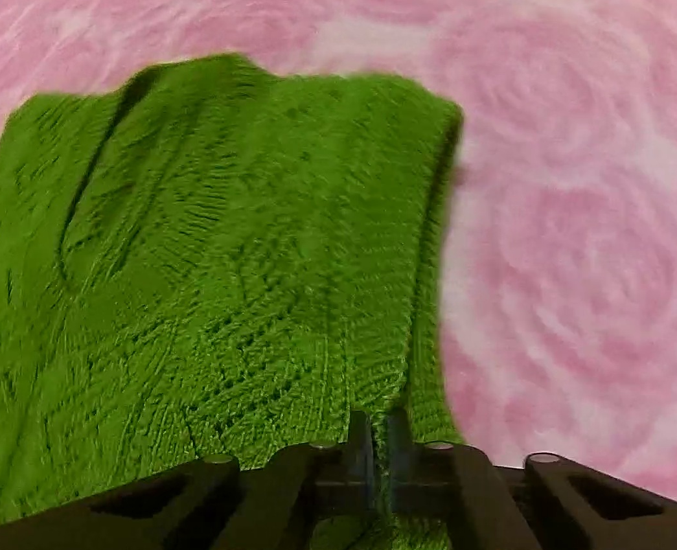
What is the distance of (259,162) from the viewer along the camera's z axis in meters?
0.199

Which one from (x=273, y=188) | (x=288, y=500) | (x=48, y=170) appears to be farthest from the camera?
(x=48, y=170)

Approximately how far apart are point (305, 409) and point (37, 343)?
12.9 cm

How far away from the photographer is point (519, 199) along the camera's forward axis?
0.204m

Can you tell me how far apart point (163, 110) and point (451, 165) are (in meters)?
0.149

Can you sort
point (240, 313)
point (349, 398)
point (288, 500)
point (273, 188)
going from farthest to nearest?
point (273, 188) → point (240, 313) → point (349, 398) → point (288, 500)

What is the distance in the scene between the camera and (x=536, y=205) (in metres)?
0.201

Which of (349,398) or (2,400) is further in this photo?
(2,400)

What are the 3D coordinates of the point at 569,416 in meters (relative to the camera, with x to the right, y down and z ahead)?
(0.083, 0.051, 0.156)

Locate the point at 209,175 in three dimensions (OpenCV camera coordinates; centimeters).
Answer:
(-5.6, -4.3, 20.2)

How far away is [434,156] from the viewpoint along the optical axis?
0.201m

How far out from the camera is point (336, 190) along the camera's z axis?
7.72 inches

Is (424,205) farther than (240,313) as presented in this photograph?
Yes

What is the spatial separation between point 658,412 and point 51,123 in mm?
365

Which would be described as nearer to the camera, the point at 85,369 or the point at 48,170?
the point at 85,369

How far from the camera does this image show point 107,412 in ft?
0.544

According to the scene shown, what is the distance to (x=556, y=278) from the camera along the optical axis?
0.183 m

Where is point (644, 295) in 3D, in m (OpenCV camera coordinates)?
(0.125, 0.006, 0.171)

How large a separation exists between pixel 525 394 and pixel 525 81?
0.172 metres

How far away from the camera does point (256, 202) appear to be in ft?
0.620

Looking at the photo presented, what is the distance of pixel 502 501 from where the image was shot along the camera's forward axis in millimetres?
71

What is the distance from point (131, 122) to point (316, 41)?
0.419ft

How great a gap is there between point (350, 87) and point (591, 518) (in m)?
0.203
